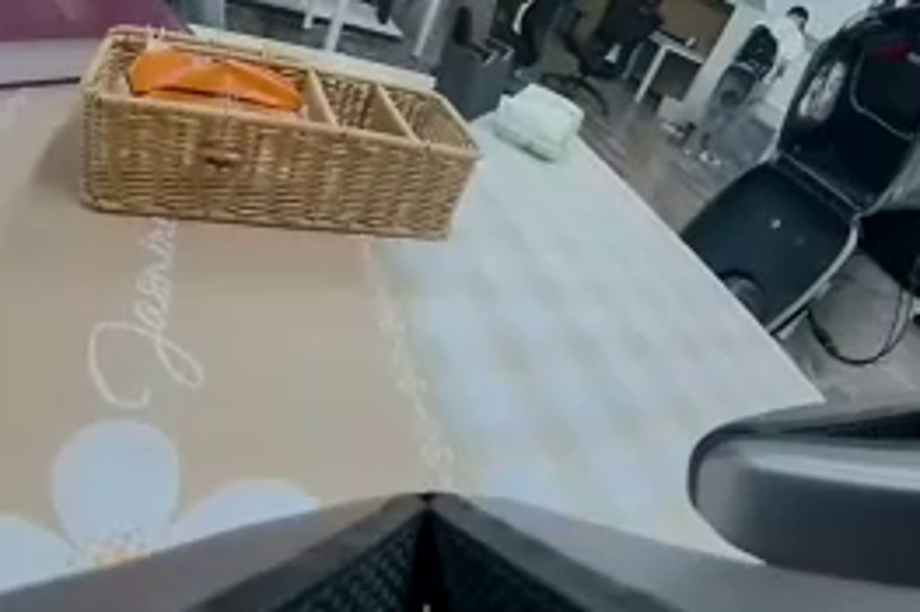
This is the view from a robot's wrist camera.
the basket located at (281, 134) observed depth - 36 centimetres
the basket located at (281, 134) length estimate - 30 centimetres
